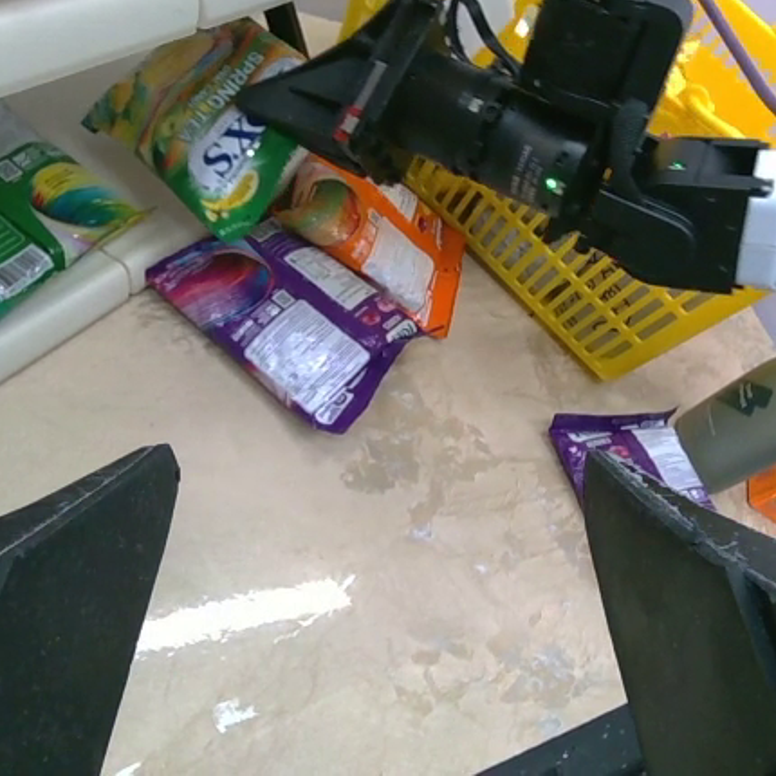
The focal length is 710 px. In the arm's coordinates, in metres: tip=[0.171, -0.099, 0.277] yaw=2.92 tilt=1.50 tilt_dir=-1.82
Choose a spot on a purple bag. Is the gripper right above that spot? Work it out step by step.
Purple bag: pixel (305, 325)
Spot straight below the gripper: (151, 702)
Gap right in the picture: about 0.045 m
Gap up in the picture: about 0.224 m
Picture right, in the arm's axes = (cos(yaw), sin(yaw)) = (cos(2.92), sin(2.92)) = (-0.976, 0.220)
Picture up, in the arm's axes = (-sin(yaw), cos(yaw)) = (-0.220, -0.976)
Move = gap right * picture right + gap up * picture up = 0.045 * (-0.976, 0.220) + 0.224 * (-0.220, -0.976) = (-0.093, -0.209) m
Target = tip + move = (0.171, -0.099) + (-0.093, -0.209) = (0.078, -0.308) m
Length of the move = sqrt((-0.093)^2 + (-0.209)^2) = 0.229 m
Lined up (within 0.02 m)? 0.229 >= 0.02, so no
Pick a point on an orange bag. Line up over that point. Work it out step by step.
Orange bag: pixel (378, 230)
Spot straight below the gripper: (151, 702)
Gap right in the picture: about 0.092 m
Gap up in the picture: about 0.337 m
Picture right, in the arm's axes = (cos(yaw), sin(yaw)) = (cos(2.92), sin(2.92)) = (-0.976, 0.220)
Picture up, in the arm's axes = (-sin(yaw), cos(yaw)) = (-0.220, -0.976)
Move = gap right * picture right + gap up * picture up = 0.092 * (-0.976, 0.220) + 0.337 * (-0.220, -0.976) = (-0.164, -0.309) m
Target = tip + move = (0.171, -0.099) + (-0.164, -0.309) = (0.007, -0.408) m
Length of the move = sqrt((-0.164)^2 + (-0.309)^2) = 0.350 m
Lined up before moving (within 0.02 m)? 0.350 >= 0.02, so no
